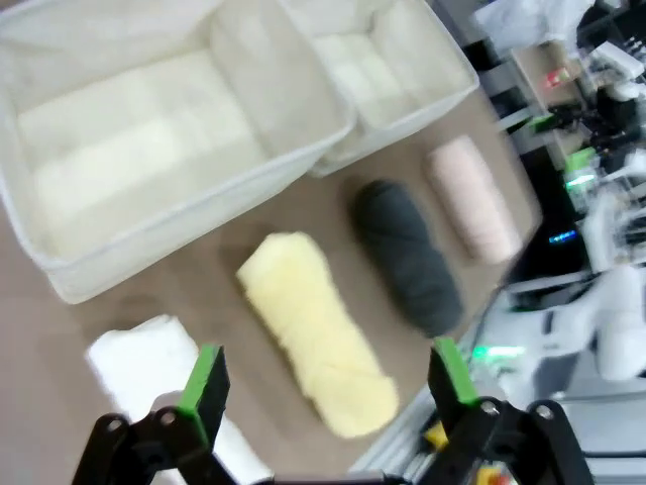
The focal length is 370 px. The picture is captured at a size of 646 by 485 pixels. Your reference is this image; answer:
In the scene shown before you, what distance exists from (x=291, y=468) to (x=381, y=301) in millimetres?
236

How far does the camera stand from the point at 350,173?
1.592ft

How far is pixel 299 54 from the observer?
33.0 centimetres

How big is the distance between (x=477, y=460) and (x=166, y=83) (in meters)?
0.434

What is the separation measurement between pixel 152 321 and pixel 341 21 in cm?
51.3

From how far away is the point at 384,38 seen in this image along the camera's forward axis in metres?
0.554

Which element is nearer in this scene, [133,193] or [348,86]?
[133,193]

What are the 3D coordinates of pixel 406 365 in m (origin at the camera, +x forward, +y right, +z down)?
(0.470, 0.114, 0.158)

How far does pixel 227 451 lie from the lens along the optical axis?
293 millimetres

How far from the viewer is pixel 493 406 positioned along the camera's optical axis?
92 mm

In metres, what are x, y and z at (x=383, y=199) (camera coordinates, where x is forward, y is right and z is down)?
(0.425, 0.072, -0.057)

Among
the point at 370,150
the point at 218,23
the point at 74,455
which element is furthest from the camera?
the point at 370,150

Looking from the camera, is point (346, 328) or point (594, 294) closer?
point (346, 328)

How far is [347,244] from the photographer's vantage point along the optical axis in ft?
1.504

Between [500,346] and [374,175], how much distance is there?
0.549m

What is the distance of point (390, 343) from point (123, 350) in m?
0.330

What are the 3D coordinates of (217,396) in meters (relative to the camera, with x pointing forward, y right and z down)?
(0.119, -0.037, 0.053)

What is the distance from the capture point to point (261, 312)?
34.8 cm

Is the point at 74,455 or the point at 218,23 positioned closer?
the point at 74,455

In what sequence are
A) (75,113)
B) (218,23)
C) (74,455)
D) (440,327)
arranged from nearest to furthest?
(74,455) → (75,113) → (218,23) → (440,327)

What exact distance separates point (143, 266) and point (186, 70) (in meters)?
0.237

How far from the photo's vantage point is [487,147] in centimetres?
72.2

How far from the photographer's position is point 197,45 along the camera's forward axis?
37.0 centimetres
